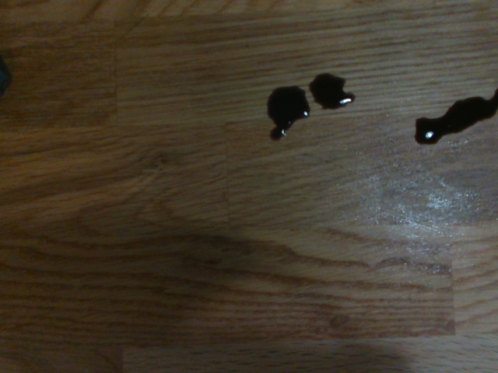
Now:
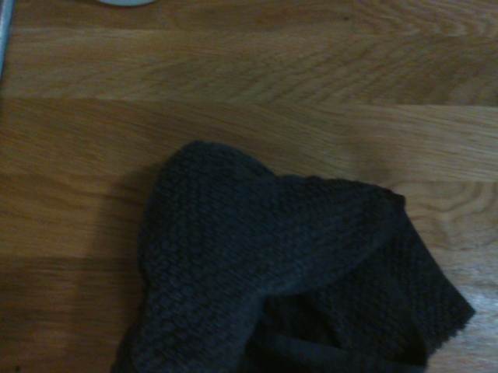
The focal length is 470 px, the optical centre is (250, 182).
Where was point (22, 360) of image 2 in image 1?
out of view
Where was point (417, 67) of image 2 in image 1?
out of view
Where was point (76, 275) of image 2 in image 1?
out of view
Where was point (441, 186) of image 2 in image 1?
out of view
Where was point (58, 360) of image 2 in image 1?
out of view
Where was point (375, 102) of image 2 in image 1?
out of view
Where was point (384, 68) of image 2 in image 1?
out of view
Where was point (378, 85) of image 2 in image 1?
out of view
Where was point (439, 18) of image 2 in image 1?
out of view
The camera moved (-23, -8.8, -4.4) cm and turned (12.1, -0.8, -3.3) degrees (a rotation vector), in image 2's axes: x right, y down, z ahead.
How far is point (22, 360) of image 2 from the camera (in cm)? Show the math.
Same point in image 1: out of view, so can't triangulate
Depth ~ 25.9 cm
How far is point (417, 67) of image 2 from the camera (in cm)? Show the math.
Same point in image 1: out of view, so can't triangulate
Depth ~ 30.5 cm
